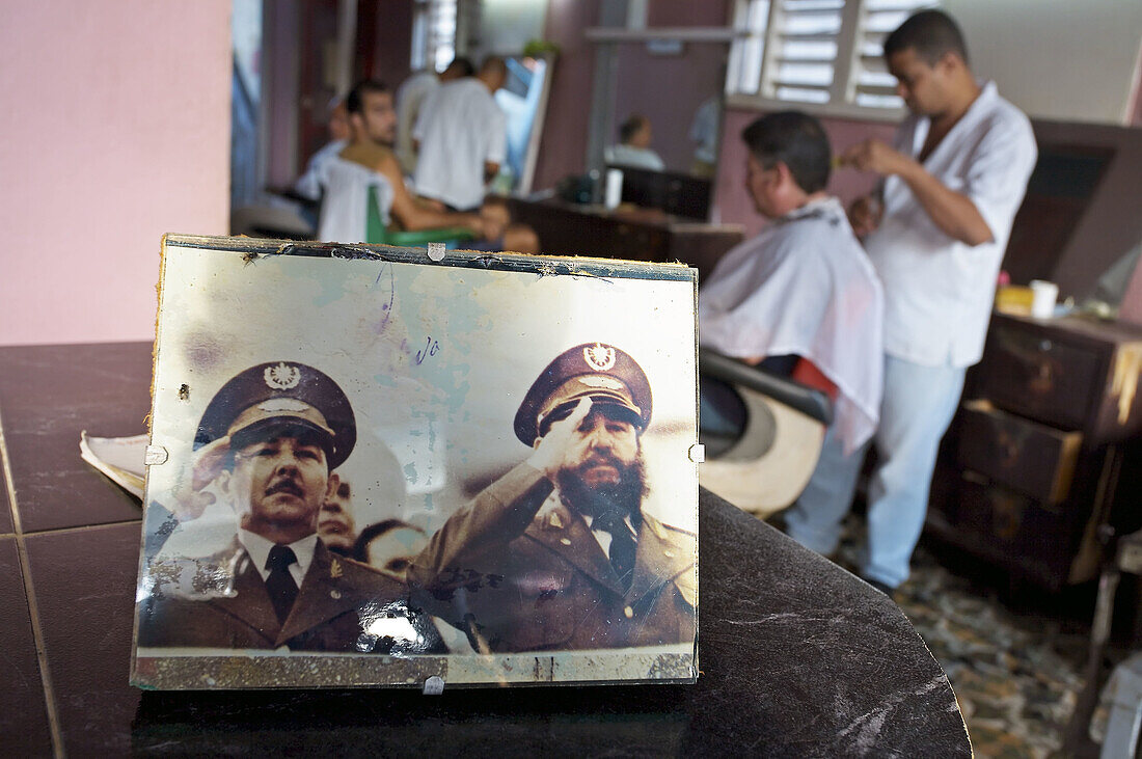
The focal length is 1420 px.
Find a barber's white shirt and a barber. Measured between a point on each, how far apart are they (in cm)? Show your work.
Barber's white shirt: at (940, 261), depth ~ 416.6 cm
Barber: at (932, 262), depth ~ 418.3 cm
Gap in the image plane ~ 1.9 cm
Depth gap = 418.3 - 416.6 = 1.7 cm
Distance = sqrt(gap in the image plane**2 + depth gap**2) = sqrt(1.9**2 + 1.7**2) = 2.5 cm
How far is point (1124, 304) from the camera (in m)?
4.57
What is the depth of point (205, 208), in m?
3.04
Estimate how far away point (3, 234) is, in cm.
277.7
